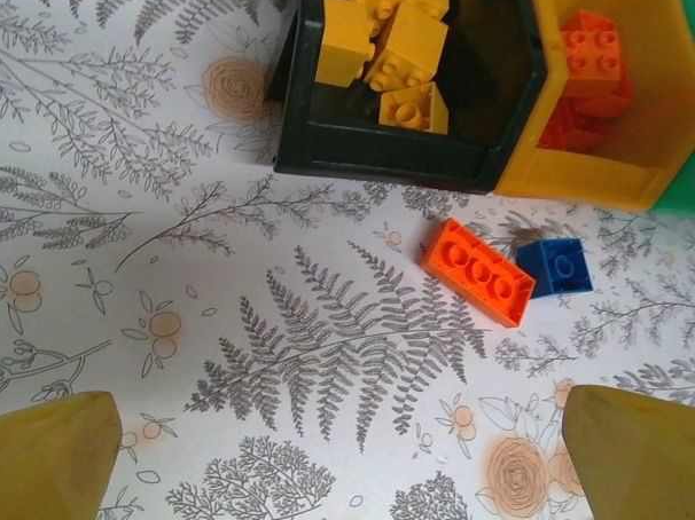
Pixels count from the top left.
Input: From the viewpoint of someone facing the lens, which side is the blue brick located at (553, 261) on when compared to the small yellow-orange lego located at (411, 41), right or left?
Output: Left
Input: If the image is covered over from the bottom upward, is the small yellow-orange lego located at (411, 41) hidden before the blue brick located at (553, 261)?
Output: No
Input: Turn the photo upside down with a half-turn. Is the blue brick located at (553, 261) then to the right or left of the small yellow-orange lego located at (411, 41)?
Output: Left
